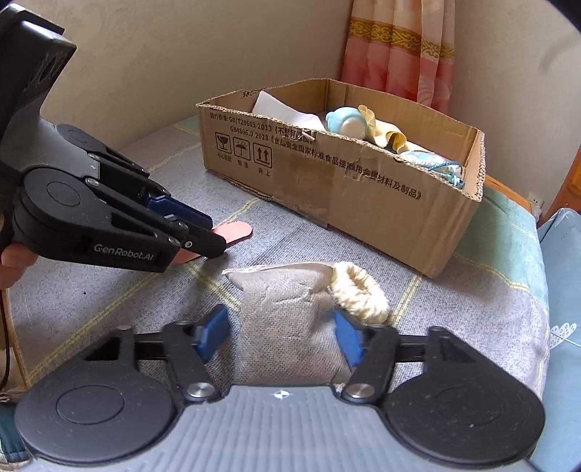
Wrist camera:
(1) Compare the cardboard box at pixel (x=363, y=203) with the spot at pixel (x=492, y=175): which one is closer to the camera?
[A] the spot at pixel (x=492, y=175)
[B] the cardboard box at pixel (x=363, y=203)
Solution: B
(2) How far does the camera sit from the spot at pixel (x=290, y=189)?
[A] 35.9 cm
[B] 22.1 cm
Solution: B
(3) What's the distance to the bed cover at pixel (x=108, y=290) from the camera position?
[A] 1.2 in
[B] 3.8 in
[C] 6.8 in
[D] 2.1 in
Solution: C
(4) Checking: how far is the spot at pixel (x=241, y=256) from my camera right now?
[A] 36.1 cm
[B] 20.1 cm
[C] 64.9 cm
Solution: B
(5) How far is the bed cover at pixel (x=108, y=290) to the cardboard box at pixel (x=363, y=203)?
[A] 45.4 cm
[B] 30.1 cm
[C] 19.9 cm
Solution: C
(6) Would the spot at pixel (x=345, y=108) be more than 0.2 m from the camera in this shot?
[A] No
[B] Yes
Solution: B
